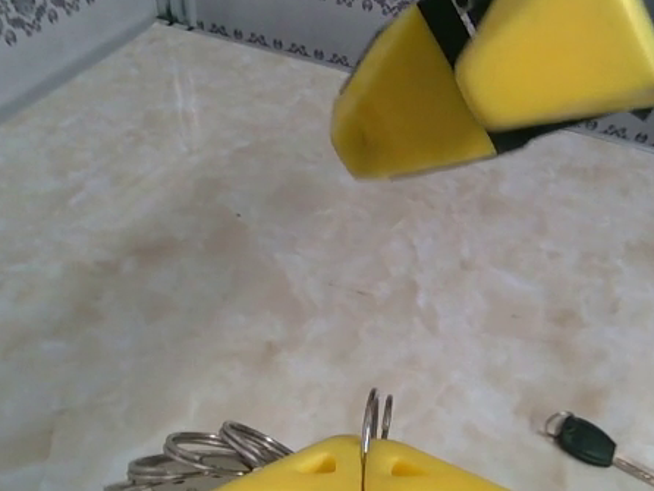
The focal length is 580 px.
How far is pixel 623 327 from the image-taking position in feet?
1.35

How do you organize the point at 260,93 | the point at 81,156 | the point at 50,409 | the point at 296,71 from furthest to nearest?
the point at 296,71, the point at 260,93, the point at 81,156, the point at 50,409

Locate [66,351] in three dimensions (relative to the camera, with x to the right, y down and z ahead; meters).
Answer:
(-0.168, 0.068, 0.379)

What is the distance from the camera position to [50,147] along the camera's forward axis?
535 millimetres

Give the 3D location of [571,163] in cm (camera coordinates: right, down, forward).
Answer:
(24.3, -8.2, 56.2)

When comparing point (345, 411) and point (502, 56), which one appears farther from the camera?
point (345, 411)

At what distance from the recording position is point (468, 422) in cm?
35.2

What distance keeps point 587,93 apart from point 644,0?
0.02 meters

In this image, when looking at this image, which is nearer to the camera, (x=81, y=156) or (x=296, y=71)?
(x=81, y=156)

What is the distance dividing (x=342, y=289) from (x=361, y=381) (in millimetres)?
81

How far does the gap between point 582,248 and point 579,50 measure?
0.40 metres

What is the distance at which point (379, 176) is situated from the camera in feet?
0.58

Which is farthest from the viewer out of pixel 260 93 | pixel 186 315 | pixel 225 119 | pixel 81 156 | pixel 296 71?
pixel 296 71

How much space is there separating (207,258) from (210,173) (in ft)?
0.35

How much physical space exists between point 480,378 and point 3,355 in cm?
30.8

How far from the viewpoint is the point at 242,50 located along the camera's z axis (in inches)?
27.27

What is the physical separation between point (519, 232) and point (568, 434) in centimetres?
19.1

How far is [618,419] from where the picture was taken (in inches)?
14.02

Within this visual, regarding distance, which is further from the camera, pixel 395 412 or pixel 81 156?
pixel 81 156

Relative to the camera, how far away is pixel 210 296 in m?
0.42

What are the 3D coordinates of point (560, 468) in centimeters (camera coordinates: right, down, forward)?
(13.9, 13.3, 33.2)

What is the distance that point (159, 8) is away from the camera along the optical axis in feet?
2.58

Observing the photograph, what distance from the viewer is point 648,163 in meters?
0.57
